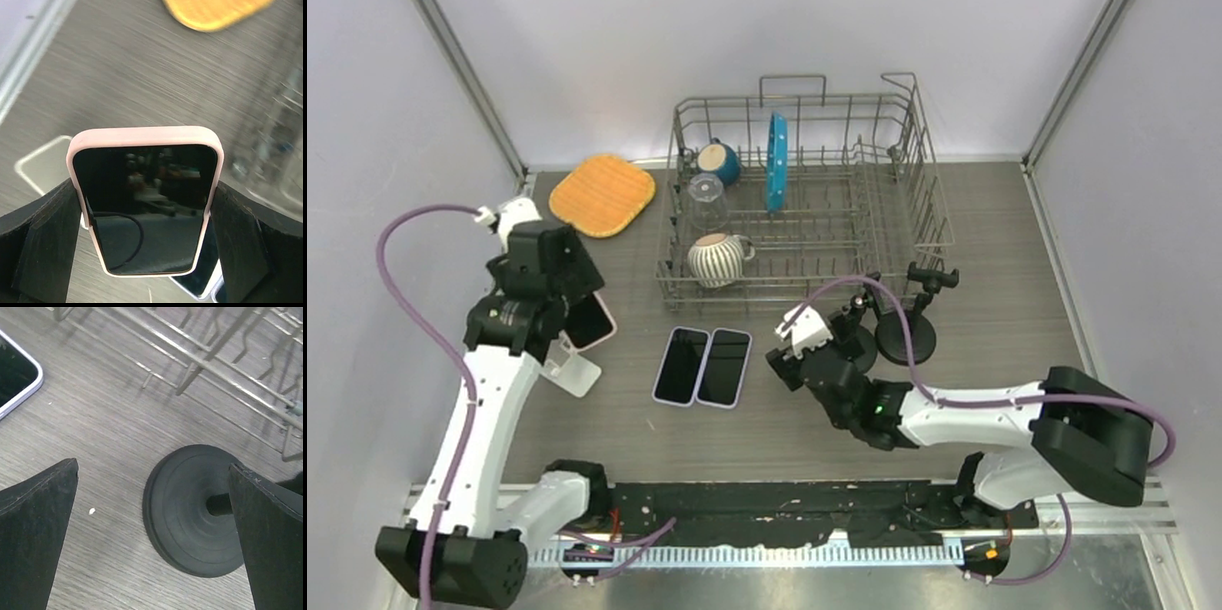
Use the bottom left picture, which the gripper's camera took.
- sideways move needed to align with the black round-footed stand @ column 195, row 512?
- right by 3.7cm
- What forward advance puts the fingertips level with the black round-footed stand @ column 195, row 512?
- ~2.6cm
